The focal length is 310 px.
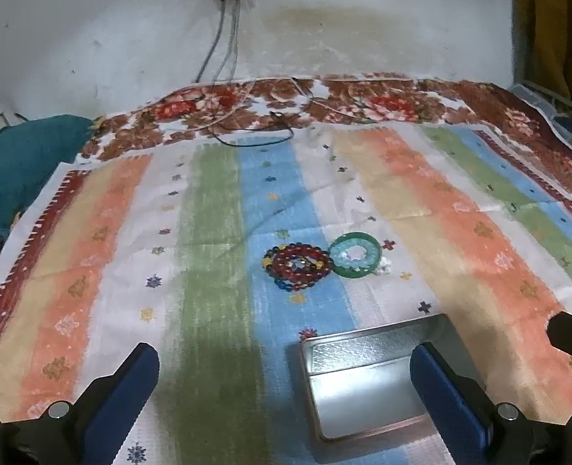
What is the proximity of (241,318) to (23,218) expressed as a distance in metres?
0.598

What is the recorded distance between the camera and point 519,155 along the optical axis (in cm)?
73.8

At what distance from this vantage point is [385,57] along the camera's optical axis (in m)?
0.971

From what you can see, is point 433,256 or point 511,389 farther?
point 433,256

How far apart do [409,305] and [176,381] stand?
0.277 metres

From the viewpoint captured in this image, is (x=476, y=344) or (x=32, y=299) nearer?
(x=476, y=344)

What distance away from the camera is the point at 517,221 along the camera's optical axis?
1.542ft

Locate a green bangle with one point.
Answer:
[355, 256]

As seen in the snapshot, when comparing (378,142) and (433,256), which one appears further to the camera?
(378,142)

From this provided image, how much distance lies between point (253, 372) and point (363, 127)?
2.316ft

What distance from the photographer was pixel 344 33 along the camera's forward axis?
906mm

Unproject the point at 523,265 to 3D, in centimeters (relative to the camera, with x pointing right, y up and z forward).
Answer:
(37.7, -4.3, 38.4)

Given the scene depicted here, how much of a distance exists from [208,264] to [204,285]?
39 mm

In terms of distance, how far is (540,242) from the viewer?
1.384ft

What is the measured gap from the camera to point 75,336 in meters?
0.316

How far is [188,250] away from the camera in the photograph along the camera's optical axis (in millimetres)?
439

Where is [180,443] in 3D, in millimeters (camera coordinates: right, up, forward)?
(-96, -188, 220)

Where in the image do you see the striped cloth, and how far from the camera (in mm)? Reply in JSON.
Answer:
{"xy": [128, 241], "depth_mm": 467}

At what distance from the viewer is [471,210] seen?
49.5 centimetres

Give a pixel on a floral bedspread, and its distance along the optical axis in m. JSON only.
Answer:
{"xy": [380, 104], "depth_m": 0.892}
